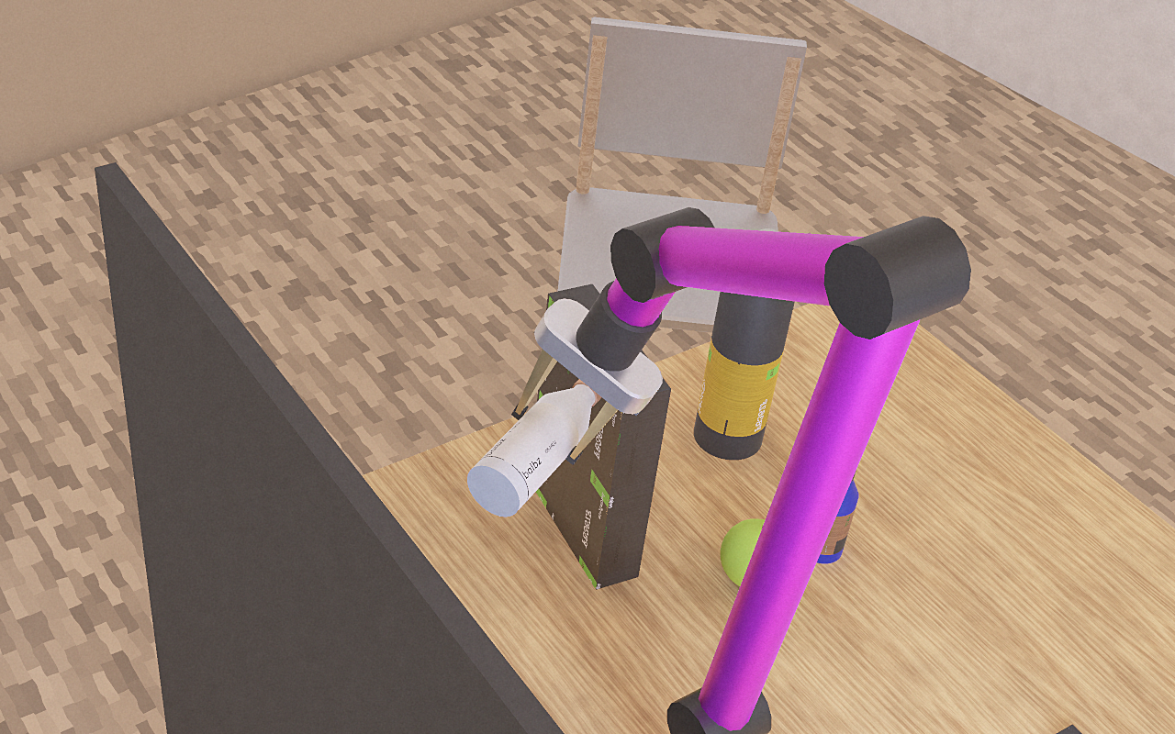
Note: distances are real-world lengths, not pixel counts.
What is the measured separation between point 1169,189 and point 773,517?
3.54 meters

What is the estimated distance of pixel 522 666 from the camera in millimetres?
1649

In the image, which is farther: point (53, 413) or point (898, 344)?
point (53, 413)

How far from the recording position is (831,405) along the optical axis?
109.0 centimetres

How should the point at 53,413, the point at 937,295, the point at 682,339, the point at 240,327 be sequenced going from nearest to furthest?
the point at 937,295 → the point at 240,327 → the point at 53,413 → the point at 682,339

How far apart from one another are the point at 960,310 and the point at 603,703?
7.953ft

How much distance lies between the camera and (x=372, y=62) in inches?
175.54

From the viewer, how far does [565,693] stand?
64.09 inches

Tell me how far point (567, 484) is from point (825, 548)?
1.017 ft

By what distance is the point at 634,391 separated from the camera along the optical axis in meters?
1.40

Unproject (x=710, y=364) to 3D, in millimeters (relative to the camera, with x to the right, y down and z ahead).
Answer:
(148, -3, 1868)

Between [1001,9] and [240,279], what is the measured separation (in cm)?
243.7

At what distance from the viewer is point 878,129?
4447 millimetres

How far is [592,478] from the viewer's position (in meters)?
1.68

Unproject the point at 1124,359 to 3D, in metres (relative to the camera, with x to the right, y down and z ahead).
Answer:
(1.296, -0.019, 3.731)

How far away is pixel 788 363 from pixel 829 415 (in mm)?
993

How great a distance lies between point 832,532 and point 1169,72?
9.937 ft

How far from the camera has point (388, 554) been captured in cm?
107.8

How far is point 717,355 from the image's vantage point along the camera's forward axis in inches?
72.63

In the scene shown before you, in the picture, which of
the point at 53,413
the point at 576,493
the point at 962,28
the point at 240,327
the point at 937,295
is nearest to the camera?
the point at 937,295

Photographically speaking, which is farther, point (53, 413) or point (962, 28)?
point (962, 28)

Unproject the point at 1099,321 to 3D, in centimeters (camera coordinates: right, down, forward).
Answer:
(126.9, -11.3, 383.9)
